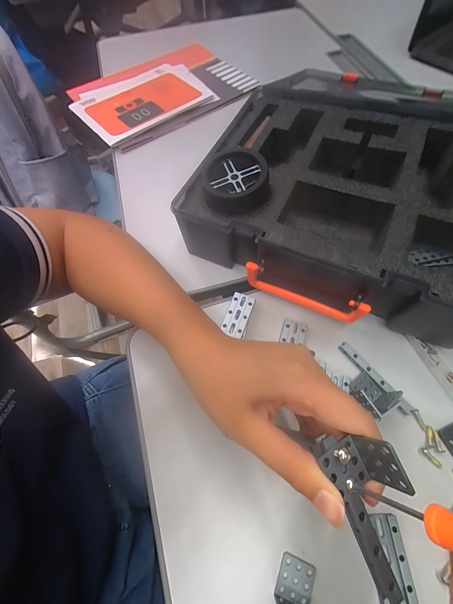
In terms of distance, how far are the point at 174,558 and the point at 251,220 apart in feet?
0.938

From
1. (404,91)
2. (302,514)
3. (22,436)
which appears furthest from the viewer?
(404,91)

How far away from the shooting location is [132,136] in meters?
0.406

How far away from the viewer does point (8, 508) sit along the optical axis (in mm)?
209

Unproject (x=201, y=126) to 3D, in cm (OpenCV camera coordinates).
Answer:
(-4.4, -30.9, 44.8)

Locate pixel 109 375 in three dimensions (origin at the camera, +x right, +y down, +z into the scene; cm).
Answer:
(-19.1, 12.0, 41.5)

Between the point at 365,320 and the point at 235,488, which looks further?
the point at 365,320

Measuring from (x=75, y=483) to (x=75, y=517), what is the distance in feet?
0.093

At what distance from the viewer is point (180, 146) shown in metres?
0.449

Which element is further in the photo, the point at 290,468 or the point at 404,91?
the point at 404,91

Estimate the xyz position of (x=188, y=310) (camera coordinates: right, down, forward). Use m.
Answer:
(-0.031, 0.007, 0.209)

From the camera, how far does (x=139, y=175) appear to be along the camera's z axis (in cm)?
46.8

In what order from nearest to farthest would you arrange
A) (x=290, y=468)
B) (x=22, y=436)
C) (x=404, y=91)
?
(x=290, y=468), (x=22, y=436), (x=404, y=91)

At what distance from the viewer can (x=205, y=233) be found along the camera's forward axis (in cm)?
26.7

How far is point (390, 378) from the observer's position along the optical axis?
24.7 cm

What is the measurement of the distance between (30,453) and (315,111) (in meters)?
0.478

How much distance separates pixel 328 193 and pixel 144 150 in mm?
321

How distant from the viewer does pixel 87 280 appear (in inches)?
9.41

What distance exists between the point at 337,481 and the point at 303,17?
3.573ft

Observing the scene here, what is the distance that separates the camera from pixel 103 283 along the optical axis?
0.229 metres

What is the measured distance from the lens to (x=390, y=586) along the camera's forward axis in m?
0.124

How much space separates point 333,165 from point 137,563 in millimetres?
532

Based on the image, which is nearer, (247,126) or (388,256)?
(388,256)
